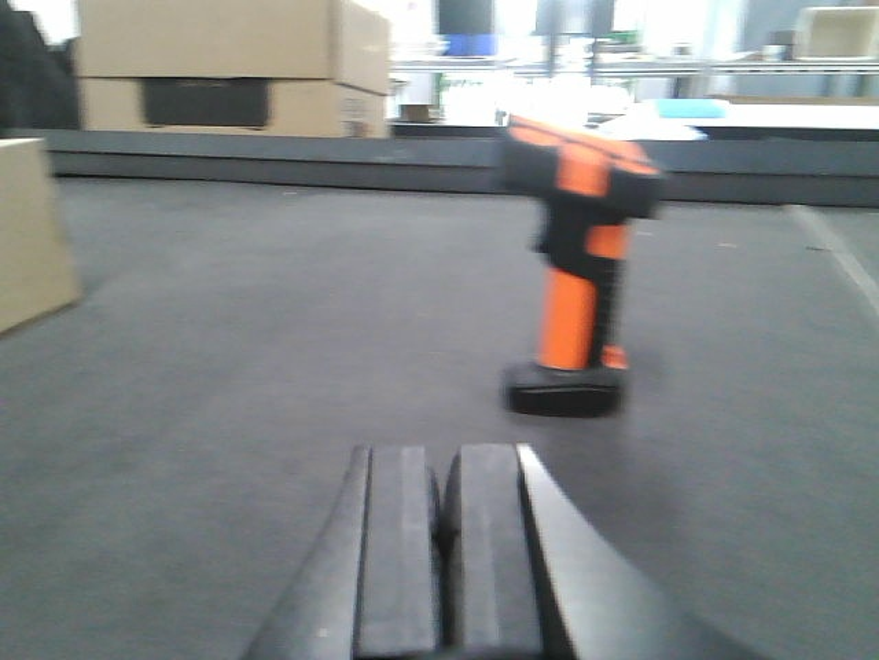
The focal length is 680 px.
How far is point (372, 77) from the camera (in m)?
1.230
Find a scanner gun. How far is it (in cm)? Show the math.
Location: (577, 275)
Edges: (534, 414), (587, 131)
Span in the image = sqrt((587 - 534)^2 + (414 - 131)^2) = 288 px
True span: about 18.1 cm
Distance = focal length * true span / span in the image = 680 * 18.1 / 288 = 42.7 cm
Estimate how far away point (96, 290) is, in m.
0.692
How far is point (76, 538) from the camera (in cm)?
34.7
